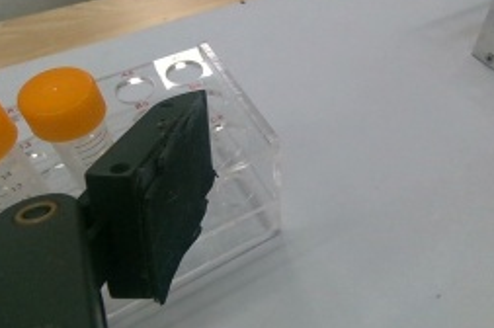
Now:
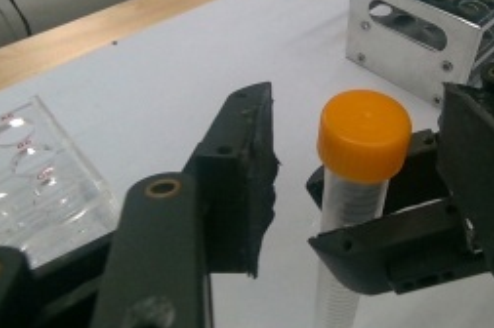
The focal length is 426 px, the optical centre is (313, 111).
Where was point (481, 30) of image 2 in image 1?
out of view
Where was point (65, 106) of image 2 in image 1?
hidden
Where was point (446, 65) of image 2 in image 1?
out of view
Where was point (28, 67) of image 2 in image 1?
[158, 12]
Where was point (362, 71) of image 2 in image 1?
[488, 71]
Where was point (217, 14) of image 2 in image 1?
out of view
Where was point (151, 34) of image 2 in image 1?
out of view
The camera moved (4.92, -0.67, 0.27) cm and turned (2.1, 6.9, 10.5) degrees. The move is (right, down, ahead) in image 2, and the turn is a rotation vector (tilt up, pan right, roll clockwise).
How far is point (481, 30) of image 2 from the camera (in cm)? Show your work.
Same point in image 1: out of view, so can't triangulate
Depth by eye ≈ 25.4 cm
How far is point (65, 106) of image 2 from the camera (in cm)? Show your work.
Same point in image 1: hidden, so can't triangulate
Depth by eye ≈ 30.8 cm
